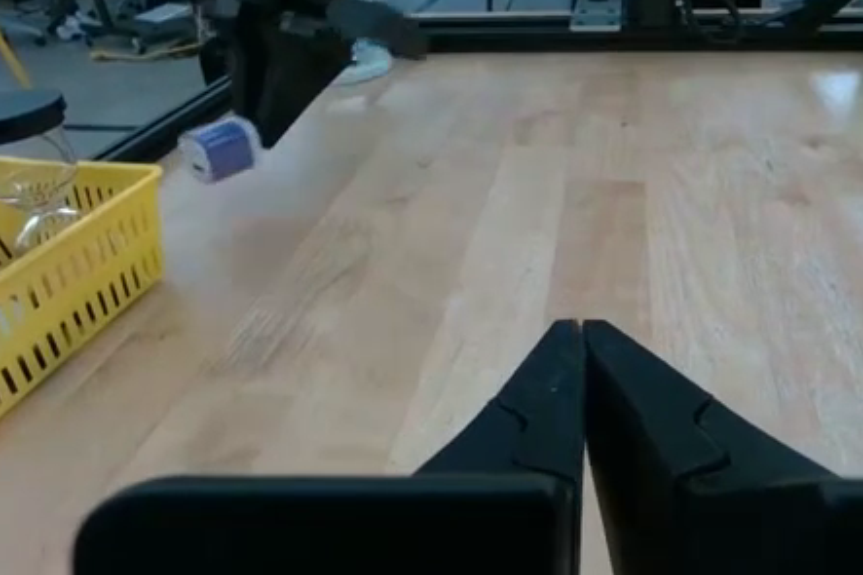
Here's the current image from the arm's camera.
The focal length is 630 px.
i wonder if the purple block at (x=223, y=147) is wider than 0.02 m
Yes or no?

yes

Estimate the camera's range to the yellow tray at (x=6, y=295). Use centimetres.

roughly 24 cm

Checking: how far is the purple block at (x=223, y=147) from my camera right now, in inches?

roughly 15 in

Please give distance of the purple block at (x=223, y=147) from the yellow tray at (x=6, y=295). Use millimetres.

roughly 155 mm

